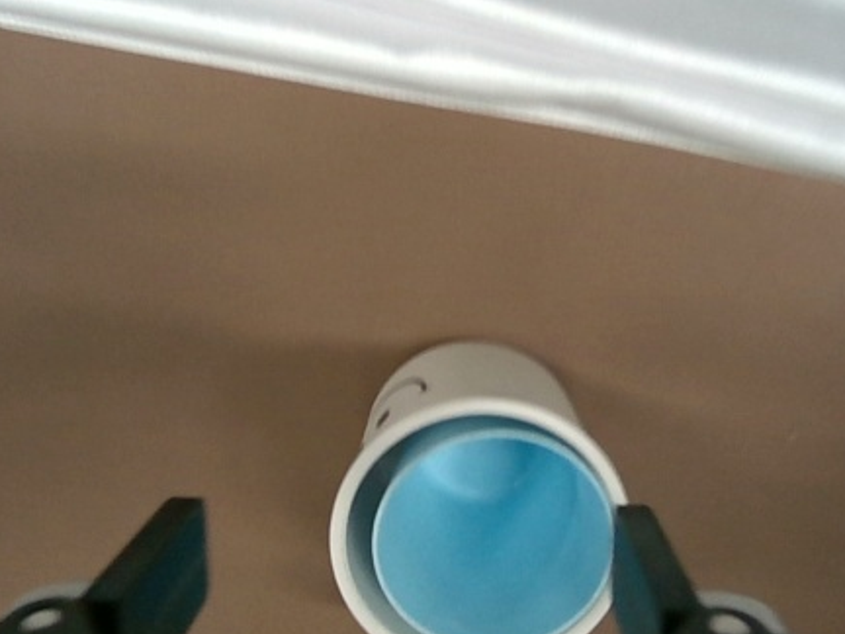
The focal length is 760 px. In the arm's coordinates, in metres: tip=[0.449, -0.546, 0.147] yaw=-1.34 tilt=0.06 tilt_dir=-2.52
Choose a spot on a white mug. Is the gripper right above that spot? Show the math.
White mug: pixel (462, 398)
Where the gripper would land: (420, 419)
Error right in the image ≈ 0.014 m
Error up in the image ≈ 0.007 m
Image right, in the arm's axes = (cos(yaw), sin(yaw)) = (cos(-1.34), sin(-1.34)) = (0.229, -0.973)
Image up, in the arm's axes = (-sin(yaw), cos(yaw)) = (0.973, 0.229)
Move = error right * image right + error up * image up = 0.014 * (0.229, -0.973) + 0.007 * (0.973, 0.229) = (0.010, -0.012) m
Goal = tip + move = (0.449, -0.546) + (0.010, -0.012) = (0.459, -0.558) m
Length of the move = sqrt(0.010^2 + (-0.012)^2) = 0.016 m
Lined up (within 0.02 m)? 0.016 < 0.02, so yes
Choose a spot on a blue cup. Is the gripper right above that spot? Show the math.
Blue cup: pixel (491, 546)
Where the gripper would land: (420, 419)
Error right in the image ≈ 0.025 m
Error up in the image ≈ -0.069 m
Image right, in the arm's axes = (cos(yaw), sin(yaw)) = (cos(-1.34), sin(-1.34)) = (0.229, -0.973)
Image up, in the arm's axes = (-sin(yaw), cos(yaw)) = (0.973, 0.229)
Move = error right * image right + error up * image up = 0.025 * (0.229, -0.973) + (-0.069) * (0.973, 0.229) = (-0.061, -0.040) m
Goal = tip + move = (0.449, -0.546) + (-0.061, -0.040) = (0.388, -0.586) m
Length of the move = sqrt((-0.061)^2 + (-0.040)^2) = 0.073 m
Lined up (within 0.02 m)? 0.073 >= 0.02, so no
